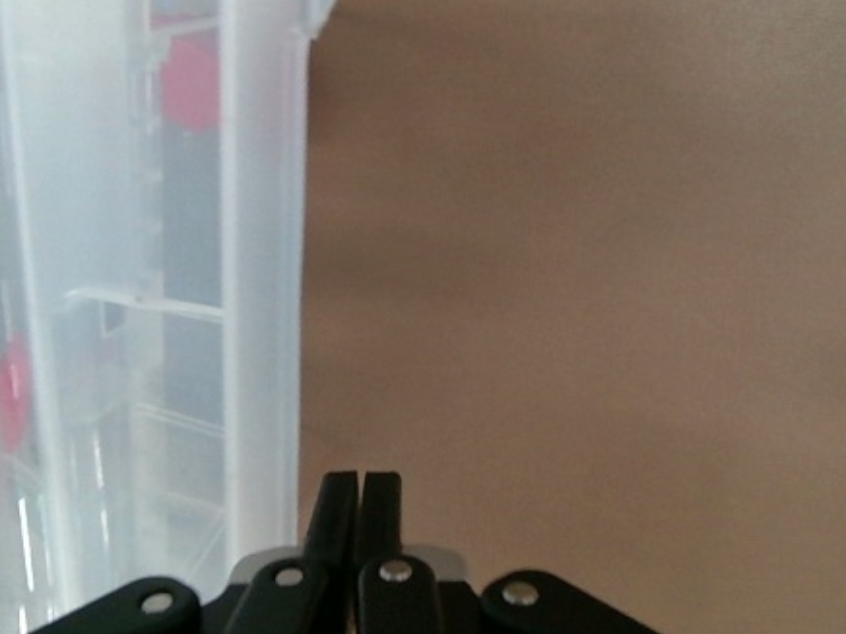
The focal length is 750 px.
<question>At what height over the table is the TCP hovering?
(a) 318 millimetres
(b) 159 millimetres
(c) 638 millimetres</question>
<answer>(b)</answer>
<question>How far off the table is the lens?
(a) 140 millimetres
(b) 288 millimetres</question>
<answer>(b)</answer>
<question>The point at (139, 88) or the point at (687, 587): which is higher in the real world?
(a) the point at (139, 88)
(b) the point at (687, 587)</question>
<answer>(a)</answer>
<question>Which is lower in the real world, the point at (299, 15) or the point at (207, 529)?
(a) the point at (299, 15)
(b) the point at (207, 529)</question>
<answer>(a)</answer>
